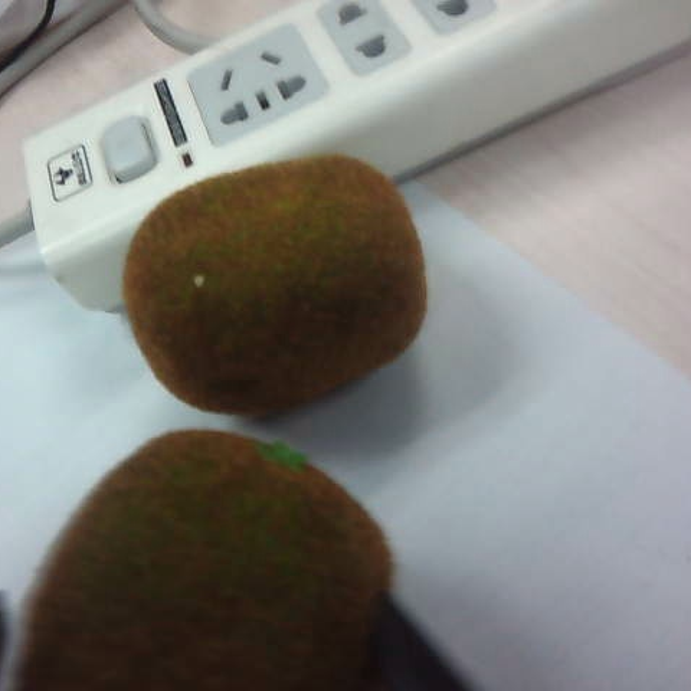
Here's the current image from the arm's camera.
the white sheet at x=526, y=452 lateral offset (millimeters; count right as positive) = 70
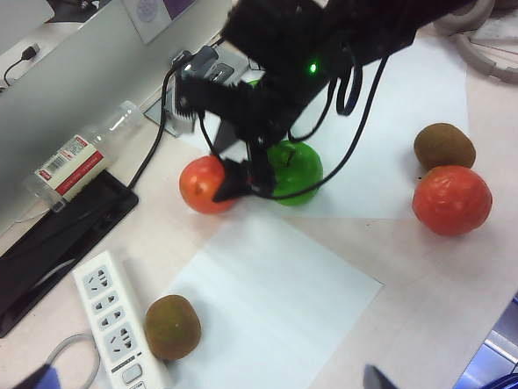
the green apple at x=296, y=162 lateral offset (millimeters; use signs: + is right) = 65
